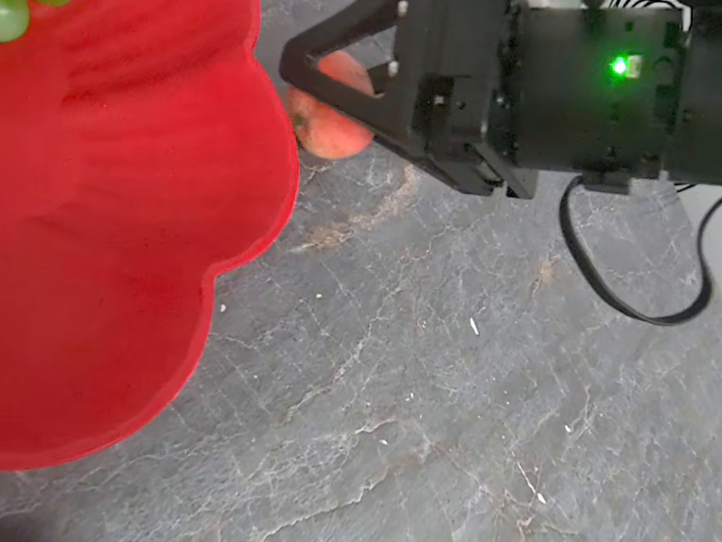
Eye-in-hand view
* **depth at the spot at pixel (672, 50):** 21.0 cm
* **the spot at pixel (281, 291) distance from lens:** 27.1 cm
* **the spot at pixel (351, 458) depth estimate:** 26.3 cm
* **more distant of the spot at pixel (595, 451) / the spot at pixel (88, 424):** The spot at pixel (595, 451)
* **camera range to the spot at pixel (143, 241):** 21.5 cm
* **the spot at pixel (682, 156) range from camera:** 21.5 cm
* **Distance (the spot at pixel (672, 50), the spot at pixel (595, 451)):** 23.1 cm
